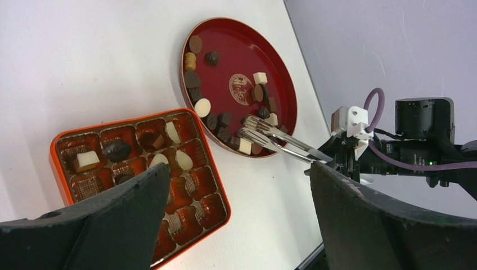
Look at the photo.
Input: Which border of the frame, right or left, lies furthest from the white block at pixel (x=86, y=160)?
Output: right
Input: Nudging the white block at pixel (x=86, y=160) sideways with fingers on its right side in the camera's view: away from the gripper or toward the gripper?
Output: away from the gripper
